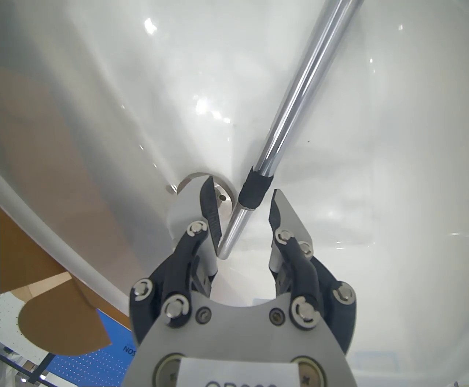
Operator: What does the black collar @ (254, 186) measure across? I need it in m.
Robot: 0.019m
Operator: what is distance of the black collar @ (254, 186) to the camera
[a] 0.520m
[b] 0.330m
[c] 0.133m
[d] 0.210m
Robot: [c] 0.133m
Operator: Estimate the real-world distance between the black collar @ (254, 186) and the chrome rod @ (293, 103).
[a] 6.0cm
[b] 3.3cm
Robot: [a] 6.0cm
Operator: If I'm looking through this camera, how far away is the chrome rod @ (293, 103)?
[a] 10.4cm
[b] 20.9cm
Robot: [a] 10.4cm
